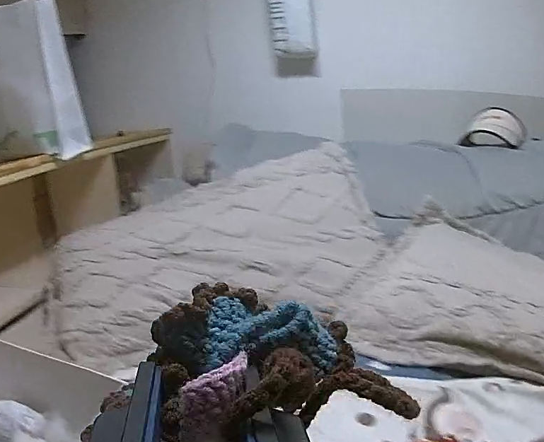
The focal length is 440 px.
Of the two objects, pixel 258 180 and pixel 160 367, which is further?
pixel 258 180

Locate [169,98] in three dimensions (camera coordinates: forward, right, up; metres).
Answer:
(1.382, -0.327, 0.410)

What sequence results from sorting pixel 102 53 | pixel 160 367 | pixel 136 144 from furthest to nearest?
1. pixel 102 53
2. pixel 136 144
3. pixel 160 367

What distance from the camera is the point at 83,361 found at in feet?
1.907

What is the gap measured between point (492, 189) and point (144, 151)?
3.587ft

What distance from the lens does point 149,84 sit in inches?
54.43

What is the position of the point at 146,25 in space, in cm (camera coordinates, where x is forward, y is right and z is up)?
(132.4, -39.3, 66.6)

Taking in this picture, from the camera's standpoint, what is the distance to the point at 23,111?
825mm

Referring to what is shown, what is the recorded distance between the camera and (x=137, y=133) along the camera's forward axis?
4.058 feet

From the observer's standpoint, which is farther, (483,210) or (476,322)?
(483,210)

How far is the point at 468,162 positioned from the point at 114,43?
1179 millimetres

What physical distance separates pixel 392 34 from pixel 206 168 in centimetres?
67.5

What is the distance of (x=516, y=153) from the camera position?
915mm

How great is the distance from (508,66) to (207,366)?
4.342ft

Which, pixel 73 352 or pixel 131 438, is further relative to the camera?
pixel 73 352

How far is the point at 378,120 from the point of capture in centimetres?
123.5

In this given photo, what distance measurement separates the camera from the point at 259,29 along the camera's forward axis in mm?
1246

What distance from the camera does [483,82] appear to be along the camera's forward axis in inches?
44.60

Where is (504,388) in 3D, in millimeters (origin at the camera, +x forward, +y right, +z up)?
(478, 309, -202)

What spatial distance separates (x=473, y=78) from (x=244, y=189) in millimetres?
788

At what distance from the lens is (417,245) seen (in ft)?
2.688

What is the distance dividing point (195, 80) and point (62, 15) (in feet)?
1.704

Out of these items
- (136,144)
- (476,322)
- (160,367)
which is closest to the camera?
(160,367)
